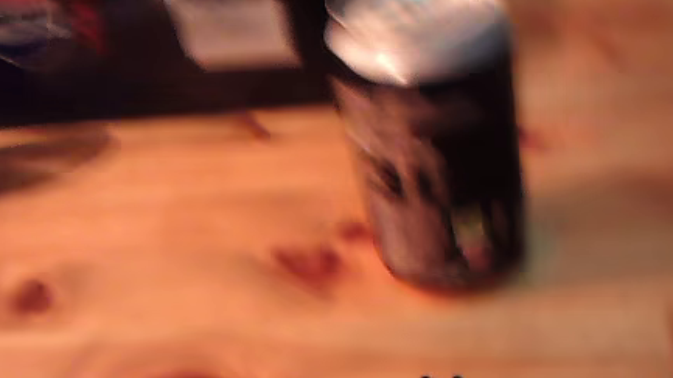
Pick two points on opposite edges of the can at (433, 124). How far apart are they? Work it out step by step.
Physical size ≈ 5.8 cm
Opposite edges: (347, 133), (514, 116)
Size in pixels = √((514 - 347)² + (133 - 116)²) = 168 px
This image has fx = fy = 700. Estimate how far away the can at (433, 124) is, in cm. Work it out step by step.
Distance from the camera = focal length · physical size / size in pixels = 700 · 5.8 / 168 = 24.2 cm
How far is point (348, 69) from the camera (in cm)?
22.9
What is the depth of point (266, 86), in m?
0.414
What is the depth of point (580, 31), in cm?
45.8
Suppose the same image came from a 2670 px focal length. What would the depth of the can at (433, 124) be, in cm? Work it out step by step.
Distance from the camera = focal length · physical size / size in pixels = 2670 · 5.8 / 168 = 92.2 cm
